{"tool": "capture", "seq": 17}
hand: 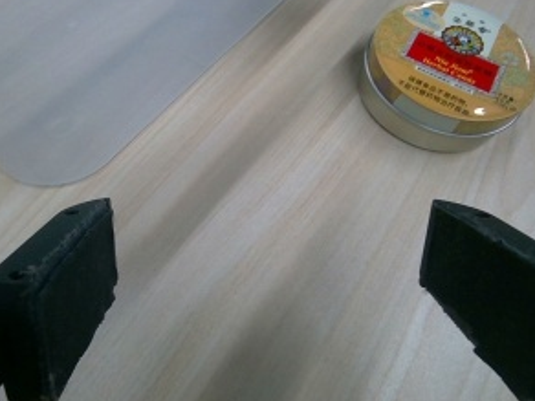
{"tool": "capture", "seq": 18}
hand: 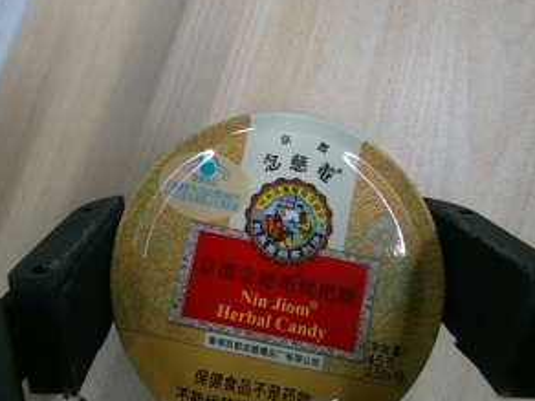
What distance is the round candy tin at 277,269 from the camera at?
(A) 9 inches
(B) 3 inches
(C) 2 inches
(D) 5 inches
B
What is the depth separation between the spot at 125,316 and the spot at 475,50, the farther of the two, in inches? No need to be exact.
2 inches.
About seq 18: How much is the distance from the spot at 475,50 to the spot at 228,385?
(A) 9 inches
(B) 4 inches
B
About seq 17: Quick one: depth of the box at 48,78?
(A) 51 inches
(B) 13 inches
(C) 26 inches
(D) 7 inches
D
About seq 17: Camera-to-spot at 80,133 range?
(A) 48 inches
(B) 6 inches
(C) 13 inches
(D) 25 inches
B
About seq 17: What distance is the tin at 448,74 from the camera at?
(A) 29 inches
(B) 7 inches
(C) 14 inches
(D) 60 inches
B
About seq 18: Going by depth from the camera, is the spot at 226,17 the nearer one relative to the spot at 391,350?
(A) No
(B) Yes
A
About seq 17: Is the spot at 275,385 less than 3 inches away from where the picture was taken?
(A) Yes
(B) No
B
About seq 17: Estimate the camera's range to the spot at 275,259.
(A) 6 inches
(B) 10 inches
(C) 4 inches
A
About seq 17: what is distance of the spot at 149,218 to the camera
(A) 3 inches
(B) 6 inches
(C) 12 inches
B
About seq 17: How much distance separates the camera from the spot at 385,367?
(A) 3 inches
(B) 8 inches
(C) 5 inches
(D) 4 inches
C
